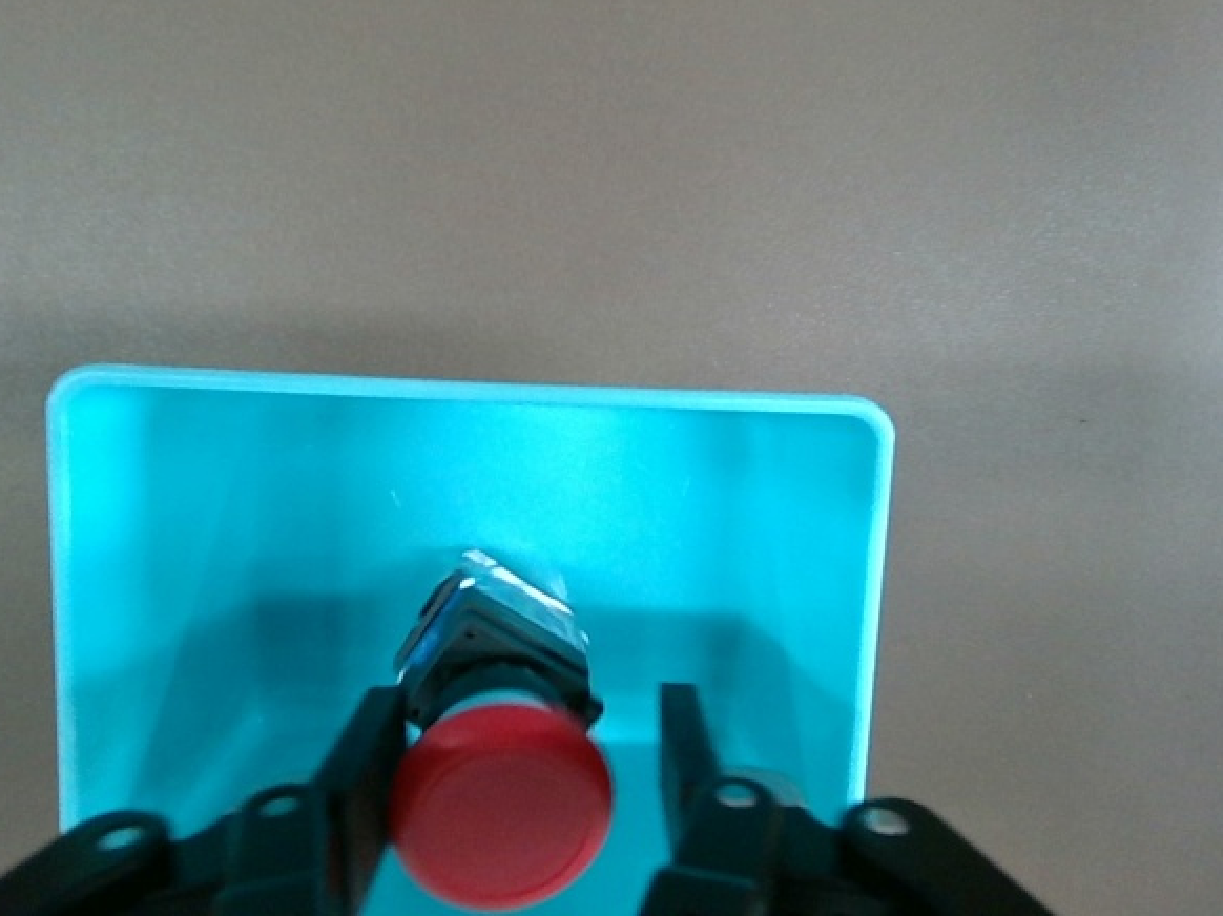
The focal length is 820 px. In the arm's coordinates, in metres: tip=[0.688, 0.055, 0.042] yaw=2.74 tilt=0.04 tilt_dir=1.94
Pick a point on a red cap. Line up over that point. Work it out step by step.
Red cap: pixel (501, 795)
Where the gripper would land: (533, 728)
Error right in the picture ≈ -0.004 m
Error up in the picture ≈ 0.008 m (measured parallel to the ground, though from here the point appears below the landing spot)
Picture right, in the arm's axes = (cos(yaw), sin(yaw)) = (cos(2.74), sin(2.74)) = (-0.920, 0.391)
Picture up, in the arm's axes = (-sin(yaw), cos(yaw)) = (-0.391, -0.920)
Move = error right · picture right + error up · picture up = -0.004 · (-0.920, 0.391) + 0.008 · (-0.391, -0.920) = (0.001, -0.009) m
Goal = tip + move = (0.688, 0.055) + (0.001, -0.009) = (0.689, 0.046) m
Distance to move = √(0.001² + (-0.009)²) = 0.009 m
Lined up before the move (within 0.02 m)? 0.009 < 0.02, so yes
